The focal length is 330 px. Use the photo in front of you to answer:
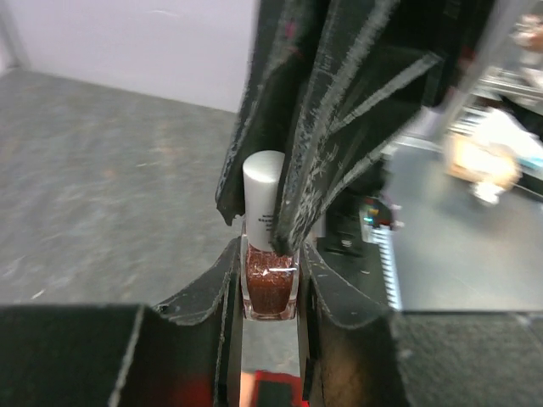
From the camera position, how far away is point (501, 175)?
2.247 ft

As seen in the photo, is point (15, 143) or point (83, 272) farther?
point (15, 143)

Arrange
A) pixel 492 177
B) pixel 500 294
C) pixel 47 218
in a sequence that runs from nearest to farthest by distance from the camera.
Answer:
pixel 47 218
pixel 500 294
pixel 492 177

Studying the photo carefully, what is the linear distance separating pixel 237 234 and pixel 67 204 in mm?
269

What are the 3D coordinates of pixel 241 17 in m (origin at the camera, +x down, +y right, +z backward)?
(-0.381, -0.071, -0.671)

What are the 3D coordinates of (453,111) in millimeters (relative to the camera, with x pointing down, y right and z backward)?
(-216, 409, -762)

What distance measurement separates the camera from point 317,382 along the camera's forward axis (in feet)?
0.267

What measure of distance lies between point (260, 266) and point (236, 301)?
0.054 ft

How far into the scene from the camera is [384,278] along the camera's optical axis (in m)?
0.519

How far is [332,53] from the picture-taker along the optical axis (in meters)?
0.084

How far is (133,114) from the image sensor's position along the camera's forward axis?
0.700 metres

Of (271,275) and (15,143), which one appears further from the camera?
(15,143)

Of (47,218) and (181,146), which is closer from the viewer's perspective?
(47,218)

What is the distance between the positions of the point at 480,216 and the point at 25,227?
79.3cm

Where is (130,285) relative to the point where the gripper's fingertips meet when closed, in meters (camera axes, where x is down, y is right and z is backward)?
(0.090, -0.195, -0.295)

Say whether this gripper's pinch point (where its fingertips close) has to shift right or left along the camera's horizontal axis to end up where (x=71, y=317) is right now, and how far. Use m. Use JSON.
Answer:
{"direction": "left", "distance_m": 0.019}

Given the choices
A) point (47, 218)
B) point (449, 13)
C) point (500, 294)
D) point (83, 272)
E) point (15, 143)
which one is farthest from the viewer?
point (15, 143)

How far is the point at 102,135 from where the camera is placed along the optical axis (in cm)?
63.9

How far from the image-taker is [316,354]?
8.3 centimetres

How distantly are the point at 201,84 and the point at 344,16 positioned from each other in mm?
762

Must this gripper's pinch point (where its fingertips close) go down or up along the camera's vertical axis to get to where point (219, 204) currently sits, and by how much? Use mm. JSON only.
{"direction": "up", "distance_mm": 19}

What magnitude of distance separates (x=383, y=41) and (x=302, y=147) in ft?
0.162

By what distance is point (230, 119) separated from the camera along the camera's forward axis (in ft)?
2.458

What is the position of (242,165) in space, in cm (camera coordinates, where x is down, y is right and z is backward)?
(-1.2, -1.0, -10.1)

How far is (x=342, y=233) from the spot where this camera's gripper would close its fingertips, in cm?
42.4

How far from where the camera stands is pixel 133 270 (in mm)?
460

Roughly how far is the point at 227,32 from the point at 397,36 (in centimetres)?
67.6
